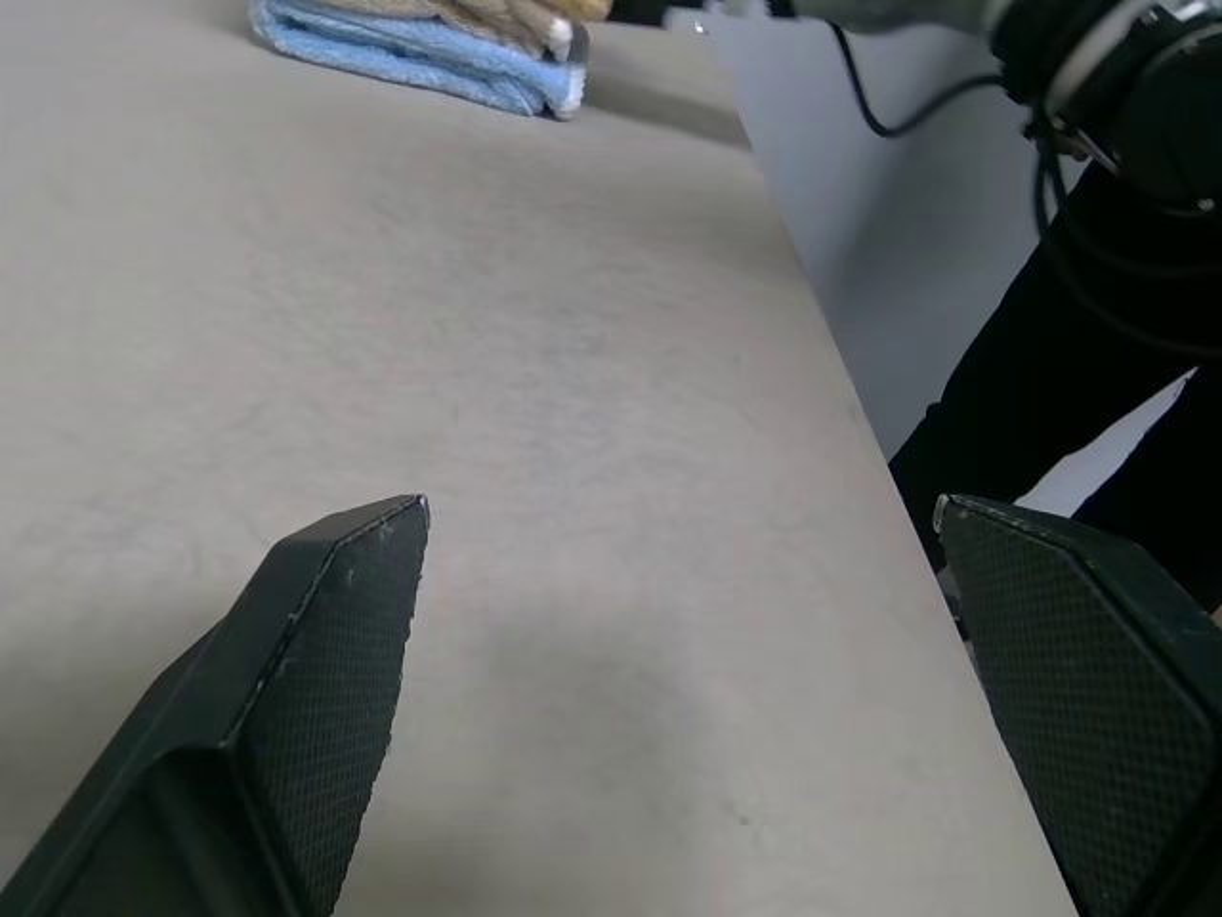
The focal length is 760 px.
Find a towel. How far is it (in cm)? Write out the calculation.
Position in the image: (413, 52)
Edge pixels: (271, 45), (585, 74)
Size in pixels = √((585 − 271)² + (74 − 45)²) = 315 px
True size ≈ 16.2 cm
Depth = focal length × true size / size in pixels = 760 × 16.2 / 315 = 39.1 cm
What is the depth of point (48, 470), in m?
0.17
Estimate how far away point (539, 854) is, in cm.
13.0
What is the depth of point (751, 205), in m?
0.39
